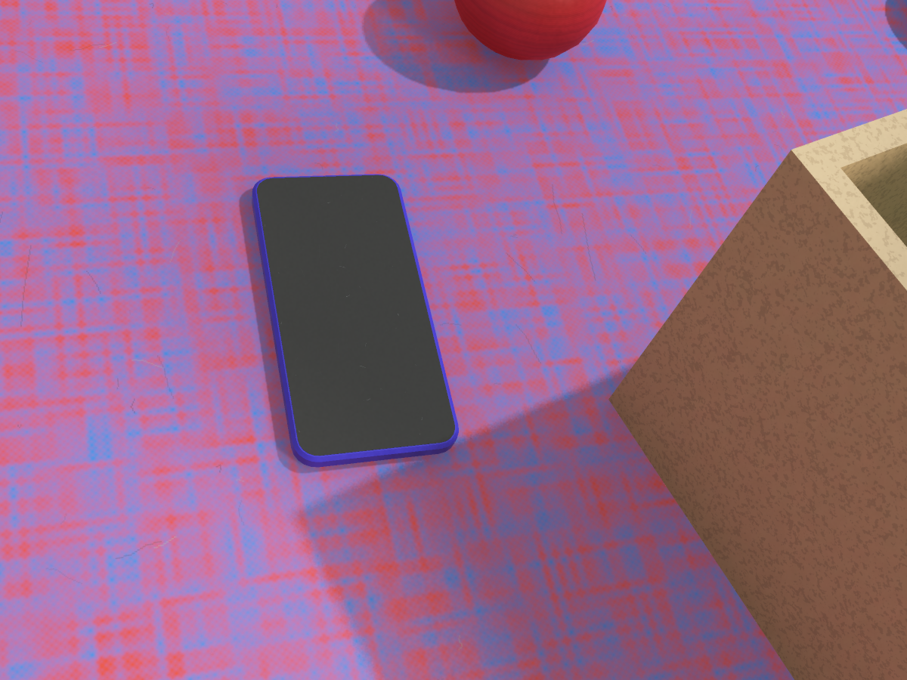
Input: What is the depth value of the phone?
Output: About 465 millimeters
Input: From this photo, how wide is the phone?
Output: About 70 millimeters
